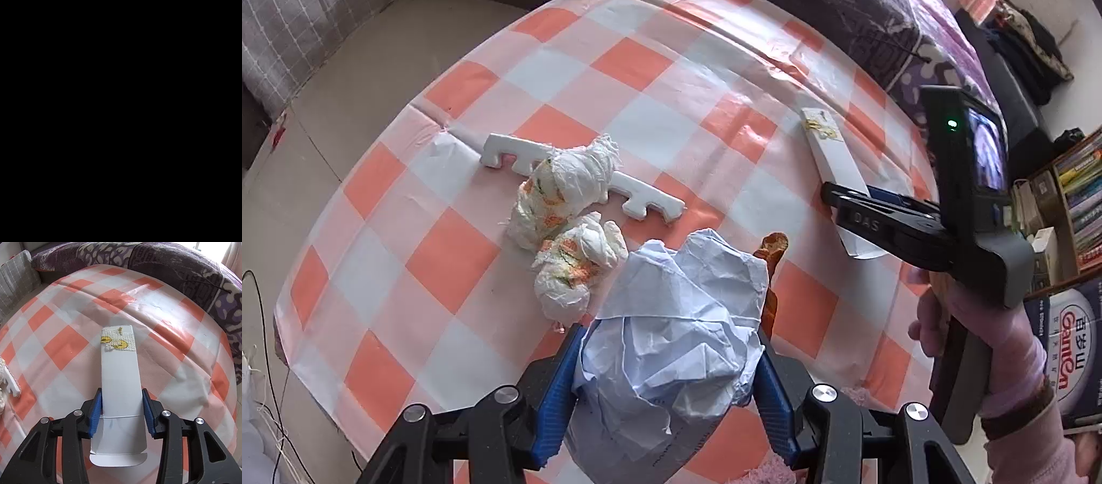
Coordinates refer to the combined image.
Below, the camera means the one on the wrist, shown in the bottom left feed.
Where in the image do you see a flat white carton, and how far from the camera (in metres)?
(121, 372), 0.119 metres

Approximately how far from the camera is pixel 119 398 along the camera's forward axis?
107 mm

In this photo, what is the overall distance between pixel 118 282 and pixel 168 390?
0.756 feet

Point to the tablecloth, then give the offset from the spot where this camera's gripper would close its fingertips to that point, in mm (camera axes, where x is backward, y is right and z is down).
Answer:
(63, 342), offset (-27, -89, -68)

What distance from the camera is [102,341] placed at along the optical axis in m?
0.137

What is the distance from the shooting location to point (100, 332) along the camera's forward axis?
0.158m

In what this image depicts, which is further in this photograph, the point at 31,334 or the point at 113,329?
the point at 31,334

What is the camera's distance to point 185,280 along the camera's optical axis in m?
0.198

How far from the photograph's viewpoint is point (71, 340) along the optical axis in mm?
157

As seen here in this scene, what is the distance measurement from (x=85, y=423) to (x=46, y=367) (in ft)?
0.379

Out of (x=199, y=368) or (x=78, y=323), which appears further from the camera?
(x=78, y=323)

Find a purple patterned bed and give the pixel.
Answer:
(197, 270)

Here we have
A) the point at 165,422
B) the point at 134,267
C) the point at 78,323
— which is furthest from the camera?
the point at 134,267

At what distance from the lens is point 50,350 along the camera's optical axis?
15.2cm

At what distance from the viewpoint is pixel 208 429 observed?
5.2cm

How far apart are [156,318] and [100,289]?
0.127 metres

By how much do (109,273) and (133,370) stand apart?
0.271m

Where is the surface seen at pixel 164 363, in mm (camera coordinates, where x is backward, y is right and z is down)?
(-136, 54, 0)

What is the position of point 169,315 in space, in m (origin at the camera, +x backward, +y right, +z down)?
(-0.166, 0.079, -0.078)

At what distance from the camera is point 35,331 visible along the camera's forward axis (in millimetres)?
168
